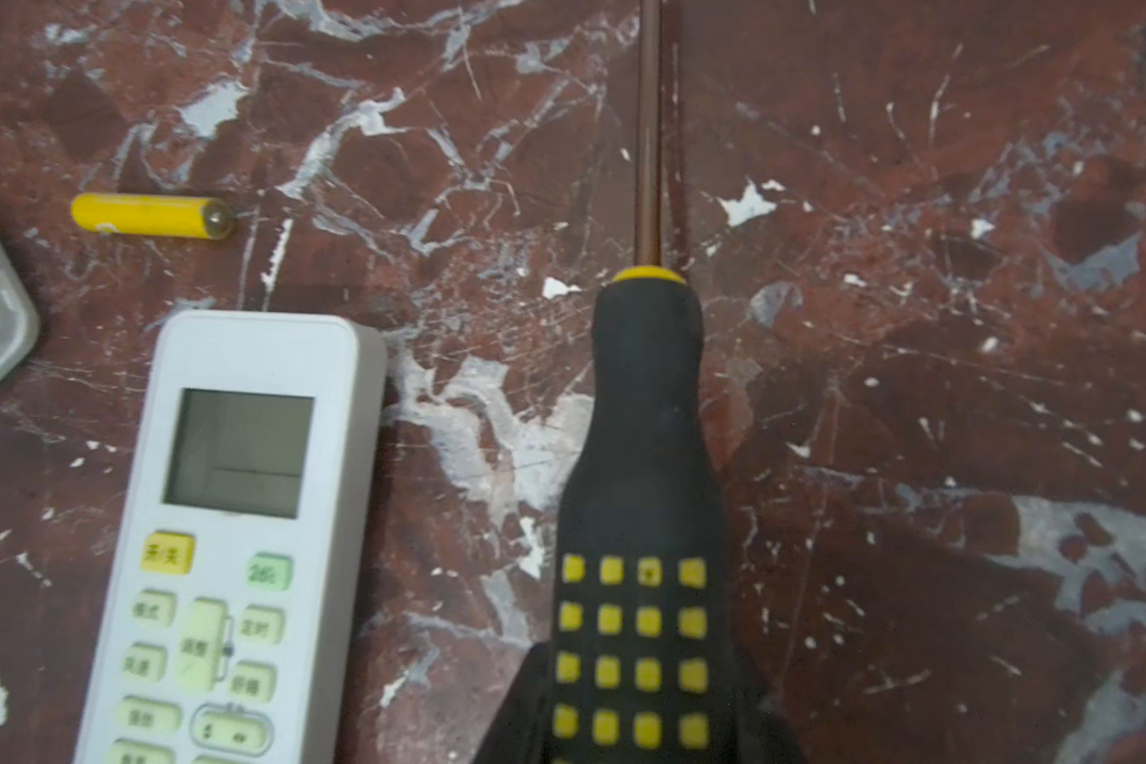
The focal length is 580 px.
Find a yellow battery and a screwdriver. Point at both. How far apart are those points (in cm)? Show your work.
Yellow battery: pixel (104, 212), depth ≈ 15.8 cm
Screwdriver: pixel (638, 744), depth ≈ 6.2 cm
Gap across the image ≈ 16.3 cm
Depth gap = 15.8 - 6.2 = 9.6 cm
Total distance = √(gap across the image² + depth gap²) = √(16.3² + 9.6²) = 18.9 cm
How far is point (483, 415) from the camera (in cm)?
14.0
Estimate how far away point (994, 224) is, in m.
0.13
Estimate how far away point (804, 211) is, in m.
0.14
